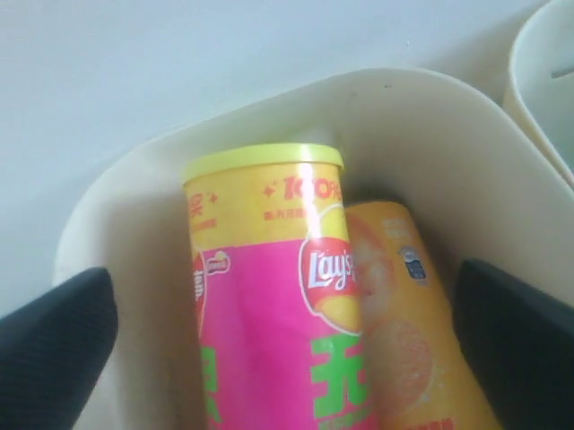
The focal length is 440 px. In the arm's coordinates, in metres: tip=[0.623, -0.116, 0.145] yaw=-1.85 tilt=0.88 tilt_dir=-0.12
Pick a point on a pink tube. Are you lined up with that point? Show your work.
Pink tube: at (261, 359)
Where the gripper would land if it went straight down: (310, 340)
Offset right in the image ≈ -0.017 m
Offset up in the image ≈ -0.007 m
Image right, in the arm's axes = (cos(yaw), sin(yaw)) = (cos(-1.85), sin(-1.85)) = (-0.276, -0.961)
Image up, in the arm's axes = (-sin(yaw), cos(yaw)) = (0.961, -0.276)
Move = offset right * image right + offset up * image up = -0.017 * (-0.276, -0.961) + (-0.007) * (0.961, -0.276) = (-0.002, 0.018) m
Goal = tip + move = (0.623, -0.116) + (-0.002, 0.018) = (0.621, -0.098) m
Distance to move = sqrt((-0.002)^2 + 0.018^2) = 0.018 m
Lined up (within 0.02 m)? 0.018 < 0.02, so yes
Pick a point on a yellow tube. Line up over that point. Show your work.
Yellow tube: at (404, 340)
Where the gripper would land if it went straight down: (310, 340)
Offset right in the image ≈ 0.035 m
Offset up in the image ≈ 0.009 m
Image right, in the arm's axes = (cos(yaw), sin(yaw)) = (cos(-1.85), sin(-1.85)) = (-0.276, -0.961)
Image up, in the arm's axes = (-sin(yaw), cos(yaw)) = (0.961, -0.276)
Move = offset right * image right + offset up * image up = 0.035 * (-0.276, -0.961) + 0.009 * (0.961, -0.276) = (-0.001, -0.036) m
Goal = tip + move = (0.623, -0.116) + (-0.001, -0.036) = (0.622, -0.152) m
Distance to move = sqrt((-0.001)^2 + (-0.036)^2) = 0.036 m
Already lined up (within 0.02 m)? 0.036 >= 0.02, so no
